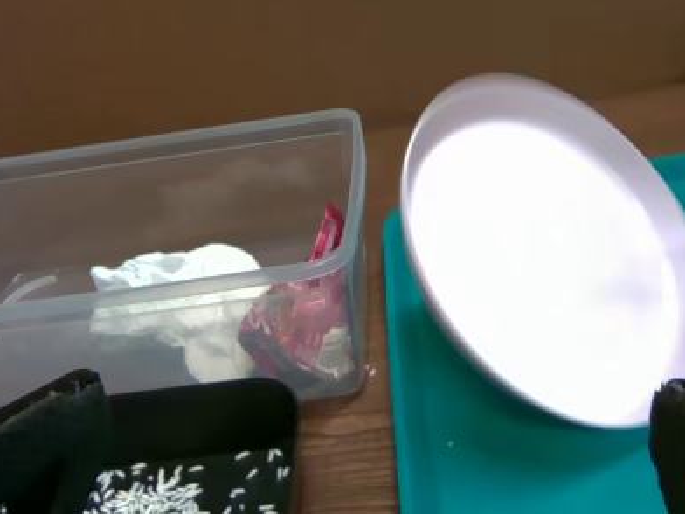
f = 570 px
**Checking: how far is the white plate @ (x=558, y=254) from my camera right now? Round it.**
It's 0.28 m away.

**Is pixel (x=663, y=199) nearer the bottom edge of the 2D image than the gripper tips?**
No.

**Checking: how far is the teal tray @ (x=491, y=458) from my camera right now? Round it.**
It's 0.26 m away.

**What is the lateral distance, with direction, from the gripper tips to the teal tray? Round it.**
It comes to 0.05 m to the right.

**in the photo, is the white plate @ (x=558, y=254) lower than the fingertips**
No.

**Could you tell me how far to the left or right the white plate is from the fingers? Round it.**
Just about 0.09 m to the right.

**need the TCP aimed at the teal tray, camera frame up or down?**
Down, toward the teal tray.

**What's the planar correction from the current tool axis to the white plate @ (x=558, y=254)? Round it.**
It's 0.09 m to the right and 0.08 m down.

